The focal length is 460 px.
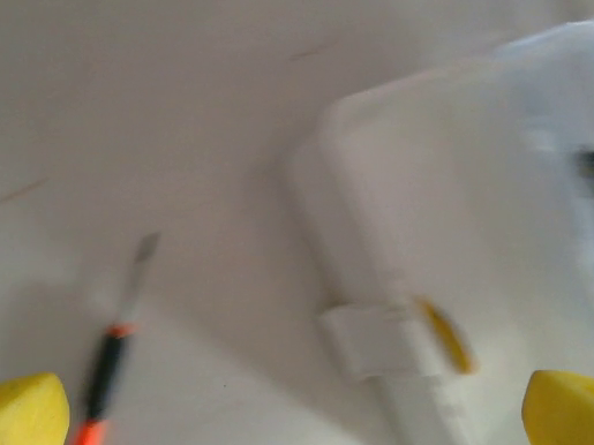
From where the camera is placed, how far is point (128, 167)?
249 mm

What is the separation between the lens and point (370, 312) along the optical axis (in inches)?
9.89

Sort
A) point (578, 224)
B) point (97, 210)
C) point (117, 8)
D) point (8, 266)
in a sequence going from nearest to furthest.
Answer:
1. point (8, 266)
2. point (97, 210)
3. point (117, 8)
4. point (578, 224)

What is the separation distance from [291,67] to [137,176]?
13.2cm

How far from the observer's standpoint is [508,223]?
0.388 meters

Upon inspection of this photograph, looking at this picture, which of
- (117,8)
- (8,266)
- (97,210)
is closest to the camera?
(8,266)

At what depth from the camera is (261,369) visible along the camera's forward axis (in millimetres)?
266

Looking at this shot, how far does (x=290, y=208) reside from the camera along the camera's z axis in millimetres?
292

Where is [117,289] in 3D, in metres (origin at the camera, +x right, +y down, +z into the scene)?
(-0.095, 0.036, 0.236)

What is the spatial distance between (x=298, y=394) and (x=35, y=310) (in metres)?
0.154

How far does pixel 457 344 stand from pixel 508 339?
71 millimetres

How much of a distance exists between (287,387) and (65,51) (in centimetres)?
23.0

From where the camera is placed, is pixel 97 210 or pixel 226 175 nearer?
pixel 97 210

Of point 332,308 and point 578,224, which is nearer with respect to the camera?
point 332,308

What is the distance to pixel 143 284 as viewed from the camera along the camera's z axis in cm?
24.3

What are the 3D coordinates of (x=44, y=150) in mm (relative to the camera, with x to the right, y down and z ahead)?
(-130, -37, 230)

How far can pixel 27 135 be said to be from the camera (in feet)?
0.747

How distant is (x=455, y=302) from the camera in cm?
34.4

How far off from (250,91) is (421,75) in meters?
0.106

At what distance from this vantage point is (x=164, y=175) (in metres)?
0.258

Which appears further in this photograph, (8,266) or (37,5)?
(37,5)

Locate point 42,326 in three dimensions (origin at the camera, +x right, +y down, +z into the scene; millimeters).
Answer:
(-125, 51, 217)

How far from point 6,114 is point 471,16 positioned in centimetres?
38.2
